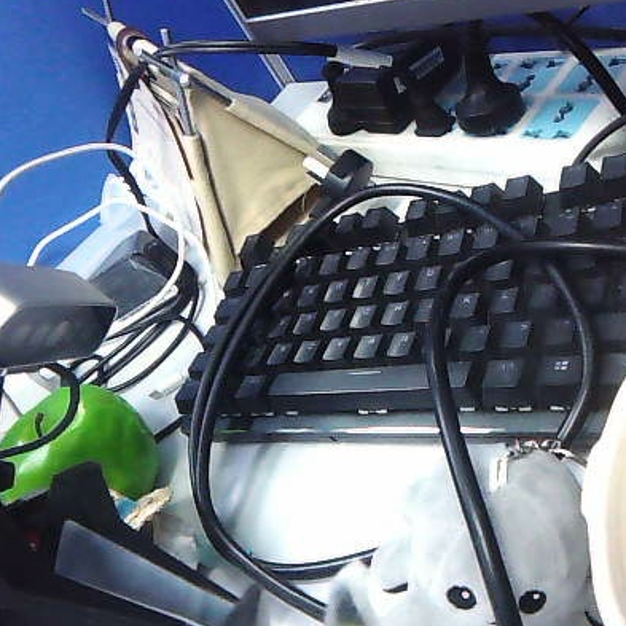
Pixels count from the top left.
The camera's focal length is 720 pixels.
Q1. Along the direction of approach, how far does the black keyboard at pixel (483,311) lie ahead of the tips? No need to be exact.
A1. I'd say 9 inches.

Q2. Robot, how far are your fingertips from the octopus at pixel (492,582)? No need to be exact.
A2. approx 5 inches

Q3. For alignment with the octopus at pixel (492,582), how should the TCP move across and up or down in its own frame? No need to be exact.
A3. Move 2 inches right and 4 inches down.

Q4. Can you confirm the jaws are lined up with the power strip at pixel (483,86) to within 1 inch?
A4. No

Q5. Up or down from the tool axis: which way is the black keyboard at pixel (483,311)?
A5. You'd move down.

